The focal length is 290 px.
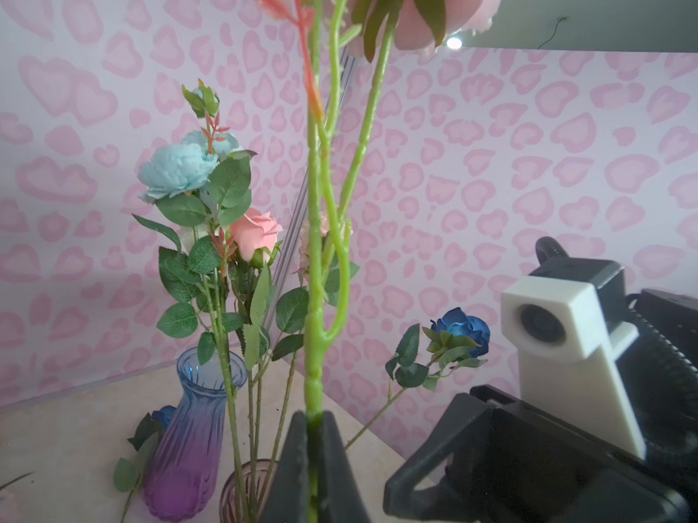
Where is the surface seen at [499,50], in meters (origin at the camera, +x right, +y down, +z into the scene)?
(0.337, -0.450, 0.721)

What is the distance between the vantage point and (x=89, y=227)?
0.467m

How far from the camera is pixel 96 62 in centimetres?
40.9

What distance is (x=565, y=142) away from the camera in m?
0.677

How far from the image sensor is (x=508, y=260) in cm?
72.1

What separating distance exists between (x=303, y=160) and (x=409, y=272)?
44.1cm

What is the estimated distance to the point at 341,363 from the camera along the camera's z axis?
891 mm

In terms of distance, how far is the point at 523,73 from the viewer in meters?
0.704

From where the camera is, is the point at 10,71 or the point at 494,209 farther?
the point at 494,209

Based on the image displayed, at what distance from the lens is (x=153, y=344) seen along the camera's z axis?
2.146 feet

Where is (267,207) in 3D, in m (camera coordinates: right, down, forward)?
(-0.241, -0.146, 0.822)

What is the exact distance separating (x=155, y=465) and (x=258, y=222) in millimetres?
385

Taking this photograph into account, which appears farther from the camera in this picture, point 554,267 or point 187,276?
point 187,276

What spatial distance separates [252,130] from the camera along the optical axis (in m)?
0.697

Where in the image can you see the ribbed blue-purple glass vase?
(193, 435)

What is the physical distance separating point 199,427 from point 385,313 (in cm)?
55.2

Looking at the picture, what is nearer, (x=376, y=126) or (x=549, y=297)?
(x=549, y=297)

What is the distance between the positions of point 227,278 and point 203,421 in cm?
22.7
